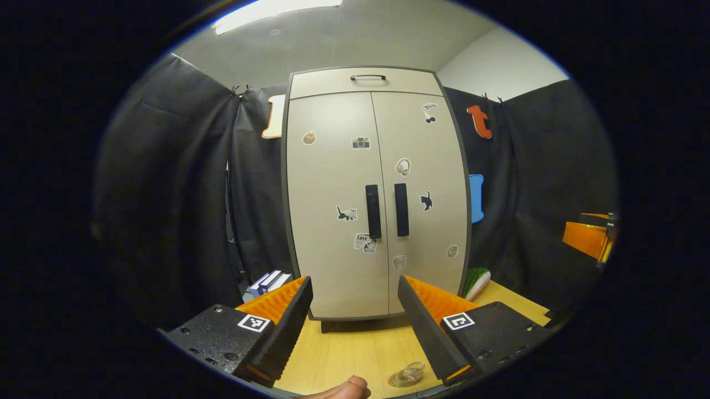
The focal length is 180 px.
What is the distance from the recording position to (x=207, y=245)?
57.3cm

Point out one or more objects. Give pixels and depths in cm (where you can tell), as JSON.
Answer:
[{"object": "table", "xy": [355, 349]}, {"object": "closed cabinet", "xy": [377, 194], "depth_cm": 40.6}, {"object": "clear bottle", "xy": [407, 375]}]

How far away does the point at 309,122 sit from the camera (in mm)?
415

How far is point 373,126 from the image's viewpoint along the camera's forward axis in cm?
41.3

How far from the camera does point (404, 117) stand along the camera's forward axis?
0.409m

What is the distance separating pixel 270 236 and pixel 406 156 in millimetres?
726

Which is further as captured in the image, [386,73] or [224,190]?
[224,190]

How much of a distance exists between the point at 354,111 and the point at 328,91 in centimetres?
12.5

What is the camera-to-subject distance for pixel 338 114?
413 mm

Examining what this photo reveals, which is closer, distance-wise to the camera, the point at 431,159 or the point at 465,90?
the point at 431,159

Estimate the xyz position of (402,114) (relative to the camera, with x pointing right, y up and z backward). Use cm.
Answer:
(13.1, 26.8, -41.0)

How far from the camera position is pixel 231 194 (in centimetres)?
72.5

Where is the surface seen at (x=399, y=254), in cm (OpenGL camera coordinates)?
(11.7, -15.0, -42.4)

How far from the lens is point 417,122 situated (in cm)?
40.8

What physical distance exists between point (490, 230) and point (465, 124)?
646 millimetres

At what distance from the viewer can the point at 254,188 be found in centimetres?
76.4

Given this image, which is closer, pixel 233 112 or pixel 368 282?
pixel 368 282

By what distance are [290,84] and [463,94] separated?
2.997 ft
